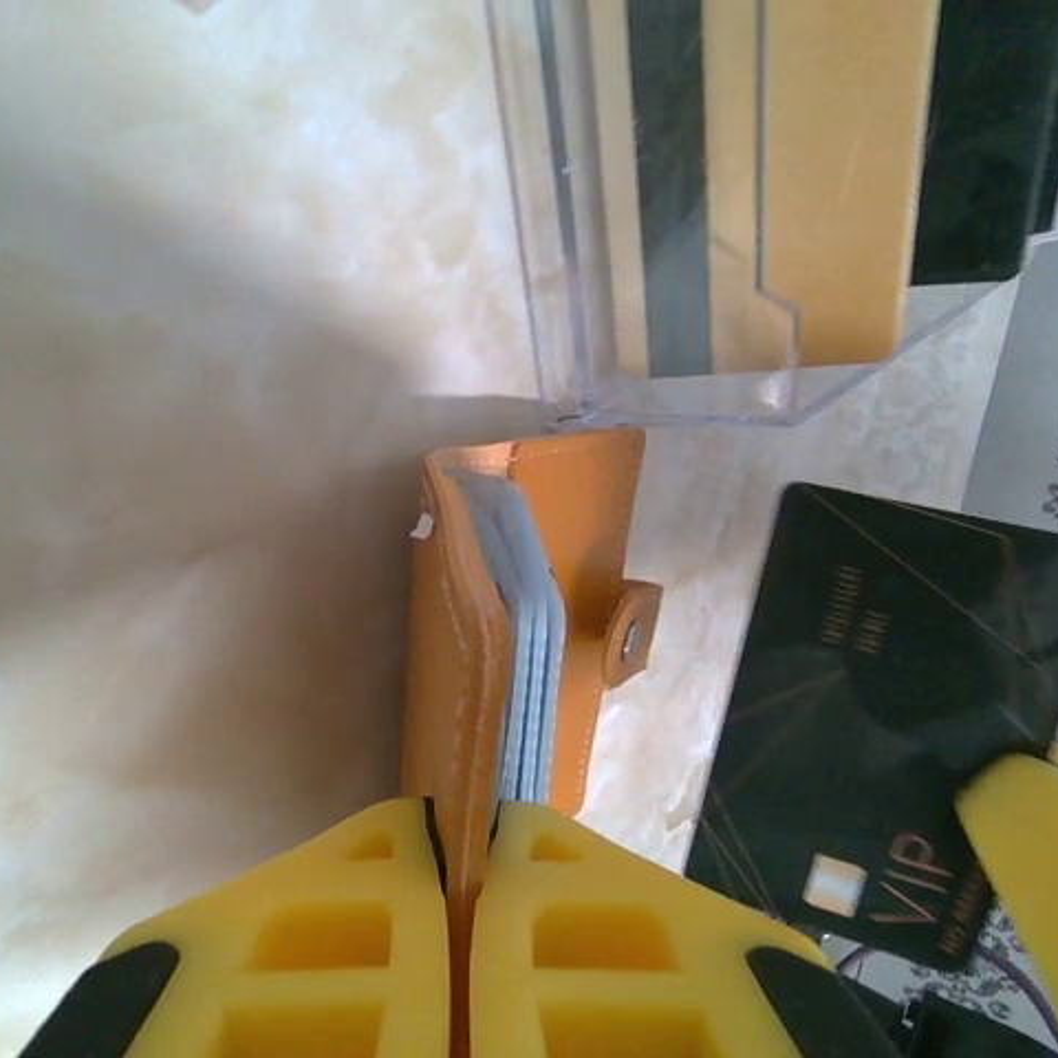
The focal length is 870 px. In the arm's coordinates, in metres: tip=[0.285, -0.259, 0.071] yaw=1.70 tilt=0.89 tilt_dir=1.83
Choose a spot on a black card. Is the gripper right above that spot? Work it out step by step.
Black card: pixel (911, 662)
Going straight down, the gripper lands at: (166, 685)
Error right in the image ≈ 0.097 m
Error up in the image ≈ -0.010 m (measured parallel to the ground, though from here the point appears above the landing spot)
Image right, in the arm's axes = (cos(yaw), sin(yaw)) = (cos(1.70), sin(1.70)) = (-0.129, 0.992)
Image up, in the arm's axes = (-sin(yaw), cos(yaw)) = (-0.992, -0.129)
Move = error right * image right + error up * image up = 0.097 * (-0.129, 0.992) + (-0.010) * (-0.992, -0.129) = (-0.003, 0.098) m
Target = tip + move = (0.285, -0.259) + (-0.003, 0.098) = (0.282, -0.161) m
Length of the move = sqrt((-0.003)^2 + 0.098^2) = 0.098 m
Lined up (within 0.02 m)? 0.098 >= 0.02, so no
